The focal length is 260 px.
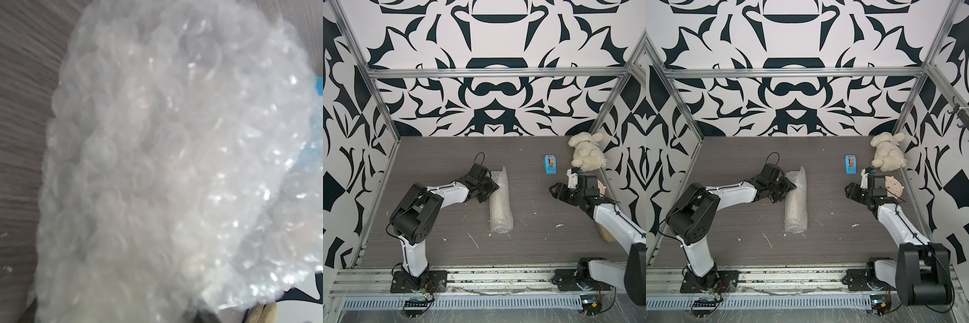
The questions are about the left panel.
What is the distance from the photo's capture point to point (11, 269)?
0.09 meters

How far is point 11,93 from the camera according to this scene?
72mm

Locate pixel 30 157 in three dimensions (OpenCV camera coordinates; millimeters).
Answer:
(-45, -2, 83)

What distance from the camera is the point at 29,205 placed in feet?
0.29

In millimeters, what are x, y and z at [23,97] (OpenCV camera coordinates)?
(-43, -19, 75)

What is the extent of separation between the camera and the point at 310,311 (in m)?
0.58

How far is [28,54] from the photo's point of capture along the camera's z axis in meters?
0.07

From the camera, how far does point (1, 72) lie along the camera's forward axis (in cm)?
6.8

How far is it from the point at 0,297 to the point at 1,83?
2.96 inches

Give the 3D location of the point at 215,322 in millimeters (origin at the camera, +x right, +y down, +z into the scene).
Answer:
(16, 47, 86)

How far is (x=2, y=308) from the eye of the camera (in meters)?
0.09

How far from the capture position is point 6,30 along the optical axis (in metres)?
0.07

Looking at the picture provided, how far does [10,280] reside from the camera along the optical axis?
0.09 m
